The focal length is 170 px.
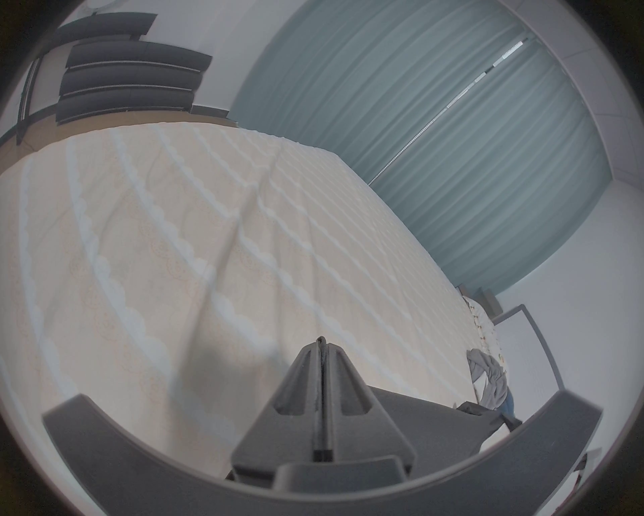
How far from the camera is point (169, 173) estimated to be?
17.4cm

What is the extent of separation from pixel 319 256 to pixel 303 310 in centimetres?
10.4

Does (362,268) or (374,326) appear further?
(362,268)

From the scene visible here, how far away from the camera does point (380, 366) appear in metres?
0.215

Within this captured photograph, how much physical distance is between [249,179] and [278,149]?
25.5cm

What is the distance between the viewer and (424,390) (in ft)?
0.778

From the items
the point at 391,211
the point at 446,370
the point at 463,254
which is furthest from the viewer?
the point at 463,254

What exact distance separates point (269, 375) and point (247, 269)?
4.23 inches

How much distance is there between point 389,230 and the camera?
0.675 meters

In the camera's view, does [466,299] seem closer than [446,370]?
No

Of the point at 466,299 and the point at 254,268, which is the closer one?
the point at 254,268

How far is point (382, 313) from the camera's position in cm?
29.4

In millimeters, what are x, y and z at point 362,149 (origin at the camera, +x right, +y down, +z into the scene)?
(325, -840, 1192)

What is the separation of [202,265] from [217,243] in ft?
0.109

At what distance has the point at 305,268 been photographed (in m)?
0.239

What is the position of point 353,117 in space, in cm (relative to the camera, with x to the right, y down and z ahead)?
(25.1, -108.6, 109.8)

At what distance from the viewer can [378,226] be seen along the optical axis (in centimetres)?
59.9

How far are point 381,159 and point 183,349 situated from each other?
1.471m

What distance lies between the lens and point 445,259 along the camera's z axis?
1.352 m

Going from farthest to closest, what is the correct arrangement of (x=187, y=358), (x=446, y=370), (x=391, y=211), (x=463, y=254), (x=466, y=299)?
(x=463, y=254), (x=466, y=299), (x=391, y=211), (x=446, y=370), (x=187, y=358)

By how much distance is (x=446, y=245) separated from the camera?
4.248ft

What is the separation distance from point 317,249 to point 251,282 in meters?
0.135

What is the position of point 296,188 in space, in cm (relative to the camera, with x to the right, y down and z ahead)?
(-5.4, -15.6, 37.0)
